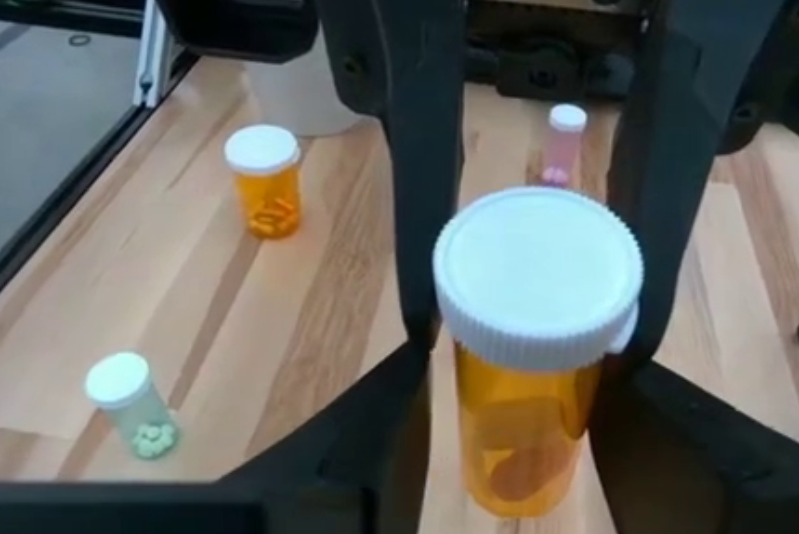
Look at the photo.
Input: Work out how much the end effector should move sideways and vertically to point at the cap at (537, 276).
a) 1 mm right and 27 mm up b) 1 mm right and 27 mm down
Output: a) 1 mm right and 27 mm up
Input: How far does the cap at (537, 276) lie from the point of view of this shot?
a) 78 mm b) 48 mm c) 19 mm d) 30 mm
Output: a) 78 mm
